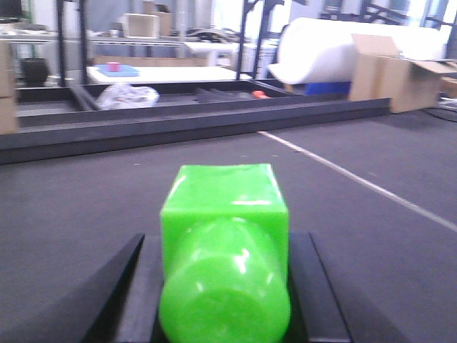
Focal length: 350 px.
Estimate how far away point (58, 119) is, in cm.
101.7
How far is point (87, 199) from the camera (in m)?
0.74
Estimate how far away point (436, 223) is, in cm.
74.8
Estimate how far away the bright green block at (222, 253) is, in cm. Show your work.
Physical span ≈ 3.4 cm
Endpoints: (163, 253), (287, 253)
Apparent span = 287 - 163 = 124 px
Distance from the camera = focal length × physical span / apparent span = 350 × 3.4 / 124 = 9.6 cm
